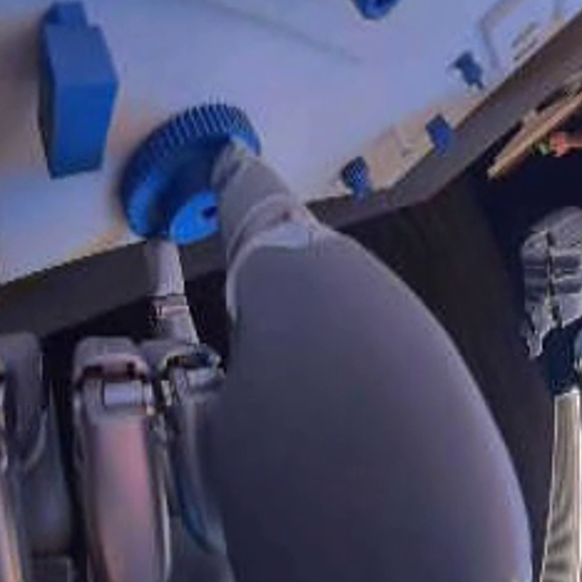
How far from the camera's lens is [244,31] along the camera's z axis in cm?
8.6

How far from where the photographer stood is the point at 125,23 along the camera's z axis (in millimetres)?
62

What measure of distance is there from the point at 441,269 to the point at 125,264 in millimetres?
1647

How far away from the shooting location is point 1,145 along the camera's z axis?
6.4 cm

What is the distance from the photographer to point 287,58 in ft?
0.354

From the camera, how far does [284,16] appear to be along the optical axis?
3.47 inches

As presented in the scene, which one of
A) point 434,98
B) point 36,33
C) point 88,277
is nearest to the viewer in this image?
point 36,33

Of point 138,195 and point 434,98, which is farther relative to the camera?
point 434,98

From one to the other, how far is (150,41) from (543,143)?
184.5cm

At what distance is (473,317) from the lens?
168.5 centimetres

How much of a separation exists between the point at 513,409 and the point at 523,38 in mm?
2009

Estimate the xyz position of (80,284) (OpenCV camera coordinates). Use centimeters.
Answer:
(-12.2, -0.4, 17.0)

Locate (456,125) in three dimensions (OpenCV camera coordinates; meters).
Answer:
(0.184, -0.146, 0.333)

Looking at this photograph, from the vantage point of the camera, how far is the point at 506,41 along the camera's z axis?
180 mm

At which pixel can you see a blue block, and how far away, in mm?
(78, 83), 48 mm

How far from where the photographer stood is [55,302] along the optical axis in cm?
16.5

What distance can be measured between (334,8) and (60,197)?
0.106 m

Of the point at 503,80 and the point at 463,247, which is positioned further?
the point at 463,247
